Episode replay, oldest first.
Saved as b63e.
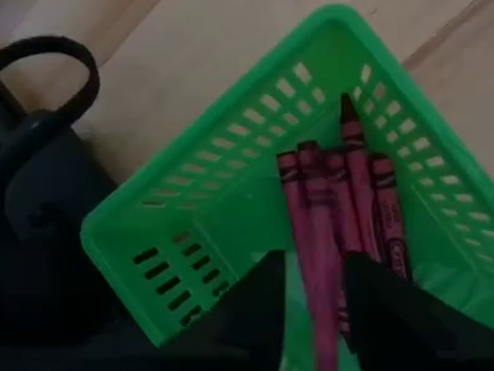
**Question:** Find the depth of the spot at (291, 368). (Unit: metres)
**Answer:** 0.172

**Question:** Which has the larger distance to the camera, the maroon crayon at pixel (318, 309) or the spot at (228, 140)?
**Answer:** maroon crayon at pixel (318, 309)

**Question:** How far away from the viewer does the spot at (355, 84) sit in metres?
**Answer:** 0.142

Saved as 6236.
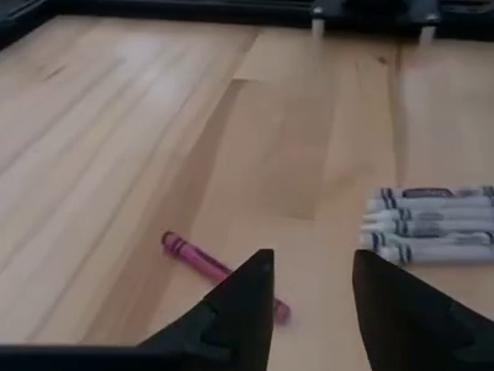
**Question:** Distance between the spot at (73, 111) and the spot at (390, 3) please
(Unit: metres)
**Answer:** 0.312

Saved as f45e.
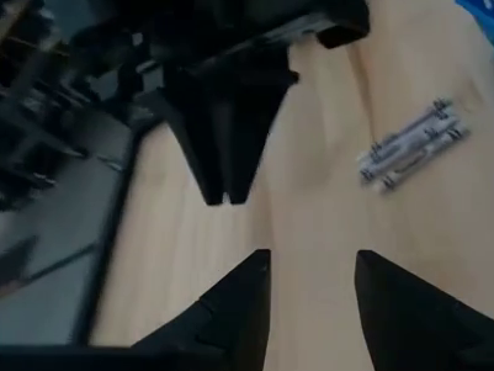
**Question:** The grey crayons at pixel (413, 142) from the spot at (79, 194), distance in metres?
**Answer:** 3.280

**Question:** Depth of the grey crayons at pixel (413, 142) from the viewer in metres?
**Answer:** 0.312

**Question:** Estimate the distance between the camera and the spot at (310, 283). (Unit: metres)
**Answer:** 0.318

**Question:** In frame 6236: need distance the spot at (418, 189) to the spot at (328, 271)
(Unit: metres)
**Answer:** 0.078

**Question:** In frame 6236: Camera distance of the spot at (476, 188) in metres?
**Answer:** 0.233

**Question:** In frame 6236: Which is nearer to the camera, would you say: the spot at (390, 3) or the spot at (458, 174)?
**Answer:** spot at (458, 174)

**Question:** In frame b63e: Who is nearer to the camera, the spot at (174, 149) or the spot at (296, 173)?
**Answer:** spot at (174, 149)

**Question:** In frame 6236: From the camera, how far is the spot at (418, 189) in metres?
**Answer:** 0.228

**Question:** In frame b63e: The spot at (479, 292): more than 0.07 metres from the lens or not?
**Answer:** Yes.

